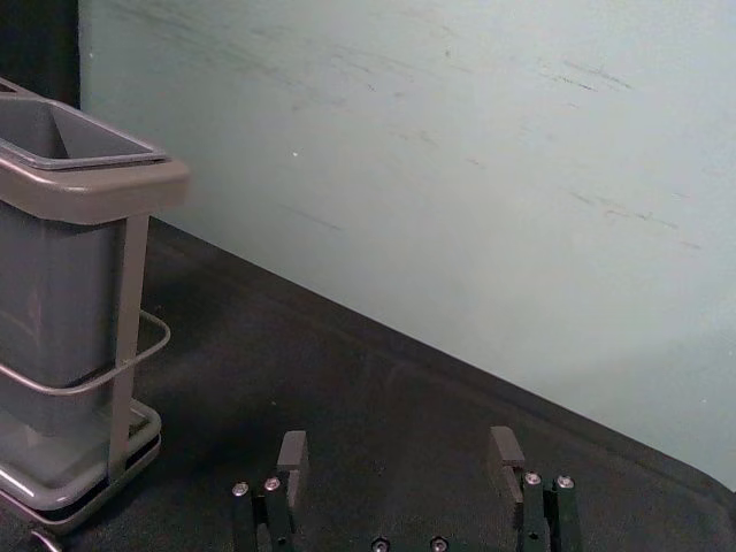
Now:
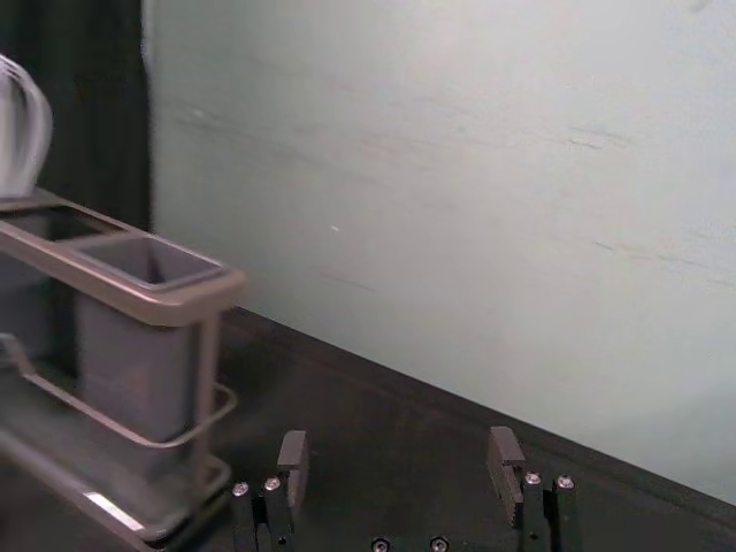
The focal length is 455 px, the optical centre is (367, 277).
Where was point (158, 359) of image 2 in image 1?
[55, 272]
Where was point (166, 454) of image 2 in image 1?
[72, 400]
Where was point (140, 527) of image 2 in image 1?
[30, 492]
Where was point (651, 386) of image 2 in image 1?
[605, 345]
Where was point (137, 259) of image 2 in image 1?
[28, 128]
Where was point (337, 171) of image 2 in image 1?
[302, 88]
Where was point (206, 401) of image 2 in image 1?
[130, 334]
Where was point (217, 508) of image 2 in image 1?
[140, 468]
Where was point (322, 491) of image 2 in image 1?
[273, 446]
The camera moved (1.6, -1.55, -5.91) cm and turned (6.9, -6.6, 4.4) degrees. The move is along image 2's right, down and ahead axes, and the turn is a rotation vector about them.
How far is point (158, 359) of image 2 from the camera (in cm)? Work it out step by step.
Same point in image 1: (55, 272)
Lens distortion: small
With the camera's turn undone = (55, 272) rotated by (-6.9, 6.6, -4.4) degrees = (127, 346)
Disparity in x = 127 - 158 = -31 px
Pixels from centre = 127 - 367 = -240 px
Depth = (focal length × move right - pixels from centre × move ahead) / disparity = (455 × 1.6 - (-240) × (-5.91)) / (-31) = (728 - 1418.4) / (-31) = -690.4 / (-31) = 22.3 cm
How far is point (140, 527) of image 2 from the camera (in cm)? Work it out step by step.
Same point in image 1: (30, 492)
Lens distortion: small
With the camera's turn undone = (30, 492) rotated by (-6.9, 6.6, -4.4) degrees = (105, 568)
Disparity in y = 568 - 527 = 41 px
Pixels from centre = 568 - 277 = 291 px
Depth = (focal length × move down - pixels from centre × move ahead) / disparity = (455 × (-1.55) - 291 × (-5.91)) / 41 = (-705.25 - (-1719.81)) / 41 = 1014.56 / 41 = 24.7 cm
